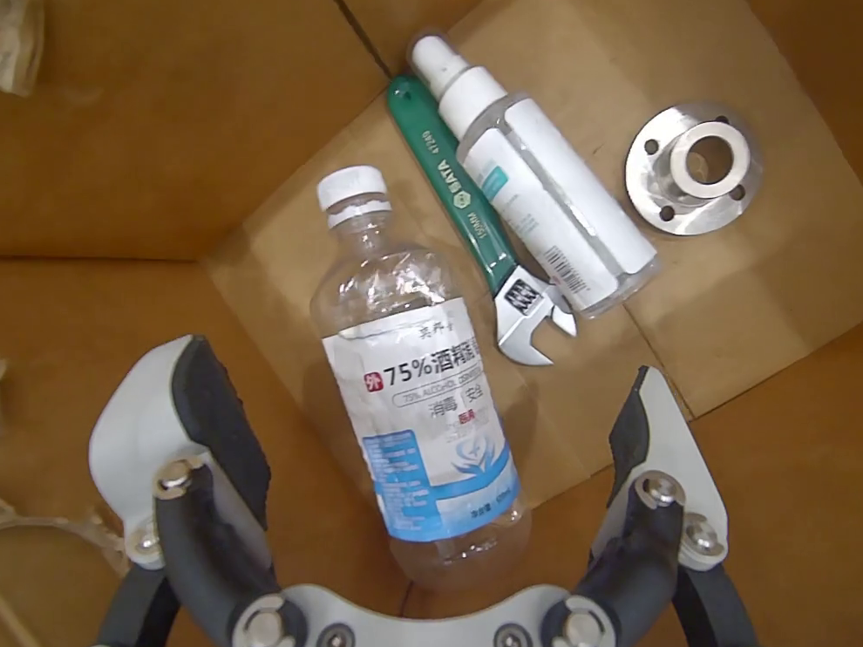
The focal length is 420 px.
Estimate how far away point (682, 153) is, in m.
0.167
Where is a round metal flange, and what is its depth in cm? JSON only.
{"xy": [692, 170], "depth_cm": 18.2}
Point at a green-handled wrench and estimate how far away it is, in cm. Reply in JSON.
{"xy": [457, 188], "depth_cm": 19.8}
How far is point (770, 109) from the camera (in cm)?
17.0
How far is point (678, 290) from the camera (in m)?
0.194
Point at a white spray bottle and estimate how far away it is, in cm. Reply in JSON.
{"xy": [547, 192], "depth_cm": 16.5}
